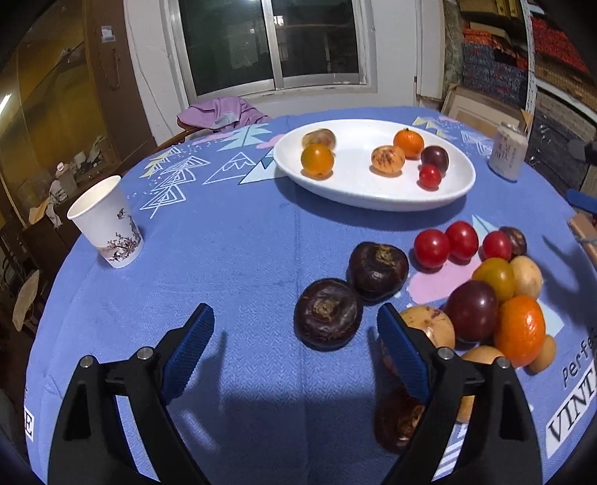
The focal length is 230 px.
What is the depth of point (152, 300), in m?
0.168
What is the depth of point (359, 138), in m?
0.332
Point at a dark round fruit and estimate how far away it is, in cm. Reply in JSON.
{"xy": [328, 317], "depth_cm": 12.4}
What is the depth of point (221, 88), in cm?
113.7
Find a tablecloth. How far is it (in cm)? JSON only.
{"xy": [231, 246], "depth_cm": 20.4}
